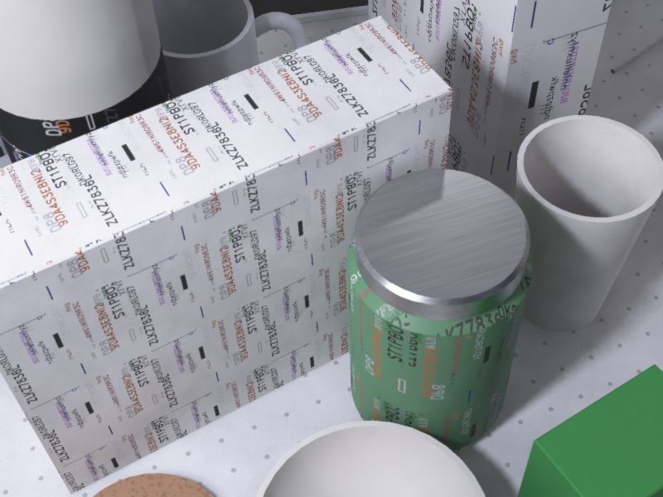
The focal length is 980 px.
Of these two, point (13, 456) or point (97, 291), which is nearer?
point (97, 291)

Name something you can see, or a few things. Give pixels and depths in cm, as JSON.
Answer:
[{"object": "jar", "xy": [436, 302], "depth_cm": 40.1}, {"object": "cup", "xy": [588, 185], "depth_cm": 52.7}, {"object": "box", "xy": [202, 244], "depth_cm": 41.2}]

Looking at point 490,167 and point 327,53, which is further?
point 490,167

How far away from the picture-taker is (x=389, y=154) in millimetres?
436

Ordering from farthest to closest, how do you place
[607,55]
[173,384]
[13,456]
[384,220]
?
[607,55] > [13,456] > [173,384] > [384,220]

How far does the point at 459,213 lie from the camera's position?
0.428 metres

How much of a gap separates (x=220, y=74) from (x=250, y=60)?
0.023 m

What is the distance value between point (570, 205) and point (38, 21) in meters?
0.296

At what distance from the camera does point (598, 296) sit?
523 millimetres

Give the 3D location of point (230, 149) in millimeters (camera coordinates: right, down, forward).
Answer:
(-42, -41, 407)

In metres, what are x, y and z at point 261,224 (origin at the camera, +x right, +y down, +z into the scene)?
(-0.030, -0.011, 0.423)

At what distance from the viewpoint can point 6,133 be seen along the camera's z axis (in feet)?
1.531

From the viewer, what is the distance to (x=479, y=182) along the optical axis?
0.438 m

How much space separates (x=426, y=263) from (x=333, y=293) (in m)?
0.092

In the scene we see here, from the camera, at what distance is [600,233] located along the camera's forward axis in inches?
18.24

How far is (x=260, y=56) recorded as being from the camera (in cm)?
69.9

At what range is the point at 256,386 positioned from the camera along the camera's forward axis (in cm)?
51.8

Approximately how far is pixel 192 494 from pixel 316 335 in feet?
0.336
